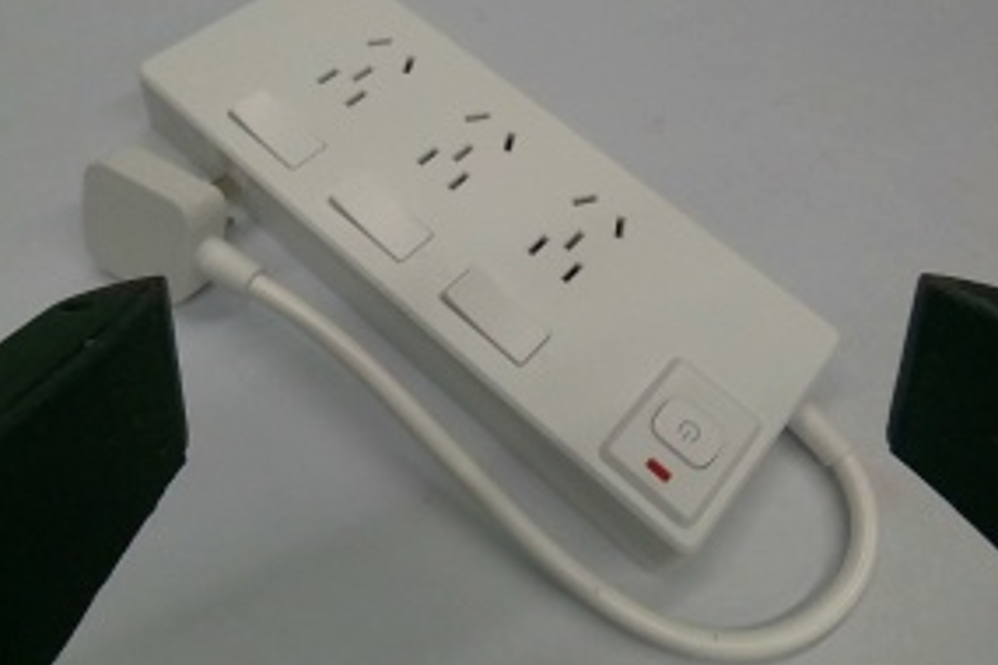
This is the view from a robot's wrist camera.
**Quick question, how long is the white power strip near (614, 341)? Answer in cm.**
21.0

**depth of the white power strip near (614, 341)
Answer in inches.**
8.1

